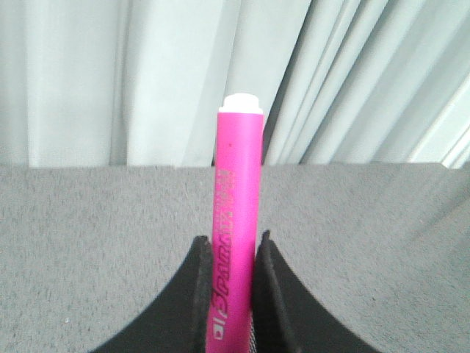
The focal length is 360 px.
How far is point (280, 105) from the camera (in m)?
0.581
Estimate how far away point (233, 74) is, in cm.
50.6
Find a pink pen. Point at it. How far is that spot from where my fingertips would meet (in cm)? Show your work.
Where the fingertips would meet: pixel (234, 265), depth ≈ 11.6 cm
Pink pen: pixel (240, 118), depth ≈ 10.2 cm
Forward = object depth − fingertip depth = 10.2 − 11.6 = -1.4 cm
Right of the fingertips ≈ 0.2 cm
Down from the fingertips ≈ -4.5 cm
Straight-line distance = √(forward² + right² + down²) = √((-1.4)² + 0.2² + (-4.5)²) = 4.7 cm
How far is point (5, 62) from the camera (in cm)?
35.9
